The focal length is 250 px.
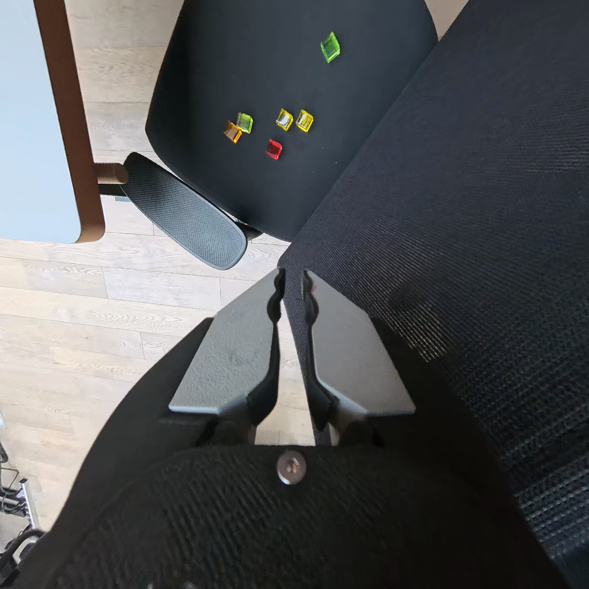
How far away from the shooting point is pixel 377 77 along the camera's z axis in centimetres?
45.4

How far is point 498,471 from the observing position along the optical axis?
0.053m

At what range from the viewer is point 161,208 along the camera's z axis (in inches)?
16.50

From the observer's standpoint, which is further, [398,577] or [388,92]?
[388,92]

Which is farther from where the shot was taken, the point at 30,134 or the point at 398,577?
the point at 30,134

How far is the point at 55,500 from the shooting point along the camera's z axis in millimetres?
1901

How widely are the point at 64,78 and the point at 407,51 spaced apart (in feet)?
1.685

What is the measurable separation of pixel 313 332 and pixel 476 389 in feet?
0.252

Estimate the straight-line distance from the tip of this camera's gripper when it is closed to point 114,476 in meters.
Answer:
0.120

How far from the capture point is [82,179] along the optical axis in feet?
0.911

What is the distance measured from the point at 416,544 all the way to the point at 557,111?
0.216 metres

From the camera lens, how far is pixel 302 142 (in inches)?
19.96

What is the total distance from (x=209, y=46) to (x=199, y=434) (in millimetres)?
665

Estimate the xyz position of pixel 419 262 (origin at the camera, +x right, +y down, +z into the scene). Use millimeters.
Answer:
(85, -22, 169)

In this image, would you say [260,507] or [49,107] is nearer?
[260,507]

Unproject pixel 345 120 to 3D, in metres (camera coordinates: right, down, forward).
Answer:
(0.101, -0.342, 0.486)

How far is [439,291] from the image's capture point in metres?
0.144

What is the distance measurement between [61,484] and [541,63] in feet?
9.659

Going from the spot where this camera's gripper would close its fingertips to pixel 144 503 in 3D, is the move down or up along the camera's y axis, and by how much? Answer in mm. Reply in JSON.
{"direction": "down", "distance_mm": 53}

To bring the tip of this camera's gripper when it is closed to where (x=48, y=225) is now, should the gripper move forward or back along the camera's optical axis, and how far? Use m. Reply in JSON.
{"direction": "forward", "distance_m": 0.136}

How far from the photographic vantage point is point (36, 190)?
0.277 metres

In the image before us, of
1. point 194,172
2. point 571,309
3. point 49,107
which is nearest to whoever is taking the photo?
point 571,309

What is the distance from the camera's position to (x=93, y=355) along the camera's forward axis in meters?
1.380

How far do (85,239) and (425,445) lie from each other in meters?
0.383

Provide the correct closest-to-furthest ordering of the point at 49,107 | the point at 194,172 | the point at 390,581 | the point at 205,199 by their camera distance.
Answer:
1. the point at 390,581
2. the point at 49,107
3. the point at 205,199
4. the point at 194,172

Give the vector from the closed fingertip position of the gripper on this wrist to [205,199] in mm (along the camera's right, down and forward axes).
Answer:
(-147, -142, 257)

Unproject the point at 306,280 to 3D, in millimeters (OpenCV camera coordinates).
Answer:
(6, -7, 122)
